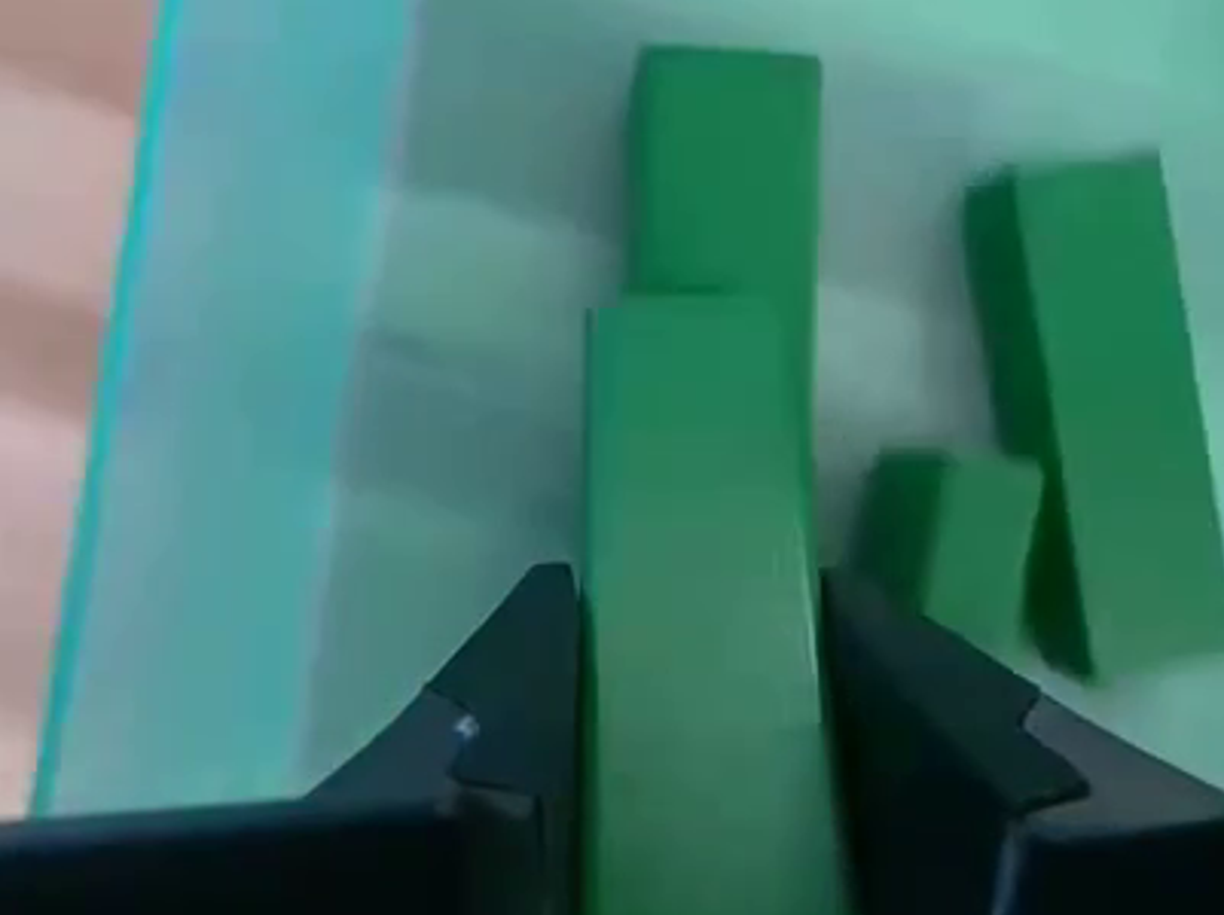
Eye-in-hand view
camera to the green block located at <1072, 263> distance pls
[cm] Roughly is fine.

~14 centimetres

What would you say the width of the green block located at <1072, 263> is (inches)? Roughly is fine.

~1 inch

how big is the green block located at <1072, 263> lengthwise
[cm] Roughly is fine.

~7 centimetres

